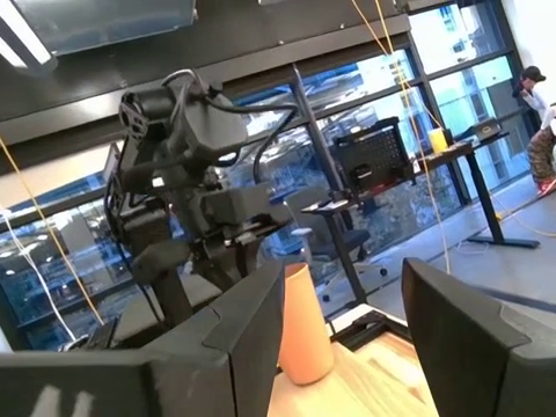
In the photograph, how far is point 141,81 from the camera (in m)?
3.473

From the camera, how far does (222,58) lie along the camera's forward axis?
11.971 feet

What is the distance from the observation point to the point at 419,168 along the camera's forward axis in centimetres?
261.4

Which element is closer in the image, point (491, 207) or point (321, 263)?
point (491, 207)

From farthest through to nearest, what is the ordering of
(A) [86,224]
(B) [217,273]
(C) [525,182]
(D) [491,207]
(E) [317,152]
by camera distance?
(C) [525,182] > (E) [317,152] > (A) [86,224] > (D) [491,207] > (B) [217,273]

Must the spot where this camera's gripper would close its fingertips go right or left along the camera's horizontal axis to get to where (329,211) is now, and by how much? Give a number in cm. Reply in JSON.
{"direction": "right", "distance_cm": 34.3}

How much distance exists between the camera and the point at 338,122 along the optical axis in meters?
4.160

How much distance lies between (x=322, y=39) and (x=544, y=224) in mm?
2832

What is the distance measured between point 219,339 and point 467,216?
4.790 meters

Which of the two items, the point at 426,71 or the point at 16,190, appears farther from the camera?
the point at 426,71

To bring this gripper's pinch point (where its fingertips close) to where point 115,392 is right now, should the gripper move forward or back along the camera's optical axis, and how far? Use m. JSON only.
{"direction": "back", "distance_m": 0.071}

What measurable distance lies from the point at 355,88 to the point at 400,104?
0.615m

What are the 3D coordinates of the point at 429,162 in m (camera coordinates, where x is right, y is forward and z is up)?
(1.117, 2.665, 0.339)

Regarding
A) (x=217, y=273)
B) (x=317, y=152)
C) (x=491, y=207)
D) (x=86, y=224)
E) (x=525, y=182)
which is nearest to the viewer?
(x=217, y=273)

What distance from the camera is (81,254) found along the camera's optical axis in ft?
11.773

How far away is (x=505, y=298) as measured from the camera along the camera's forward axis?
230.0 cm

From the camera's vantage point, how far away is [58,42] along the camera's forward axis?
2.910 meters

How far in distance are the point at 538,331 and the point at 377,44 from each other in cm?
474.7

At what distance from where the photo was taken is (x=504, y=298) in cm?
230.7

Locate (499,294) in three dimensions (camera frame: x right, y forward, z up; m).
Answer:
(1.495, 2.379, -0.582)

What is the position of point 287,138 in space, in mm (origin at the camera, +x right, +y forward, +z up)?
(116, 4010, 749)

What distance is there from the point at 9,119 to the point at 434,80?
14.500 feet

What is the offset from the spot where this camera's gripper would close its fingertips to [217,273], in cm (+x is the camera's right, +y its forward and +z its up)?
(-8.4, 29.6, -5.0)

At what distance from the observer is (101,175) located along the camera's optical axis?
356.5 centimetres

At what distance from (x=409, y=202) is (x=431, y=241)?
1.886ft

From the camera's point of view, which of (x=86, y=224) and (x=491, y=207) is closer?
(x=491, y=207)

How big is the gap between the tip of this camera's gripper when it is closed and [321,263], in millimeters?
3687
